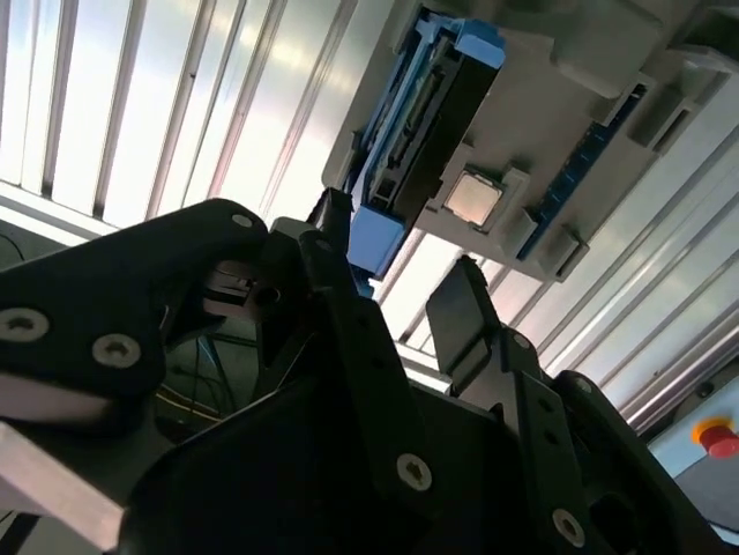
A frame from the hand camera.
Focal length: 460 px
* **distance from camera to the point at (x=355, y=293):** 9.6 cm.
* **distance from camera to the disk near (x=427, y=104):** 16.9 cm.
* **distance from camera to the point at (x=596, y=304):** 40.0 cm.
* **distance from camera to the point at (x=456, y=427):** 8.7 cm.
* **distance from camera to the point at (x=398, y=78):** 28.2 cm.
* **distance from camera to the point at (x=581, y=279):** 38.7 cm.
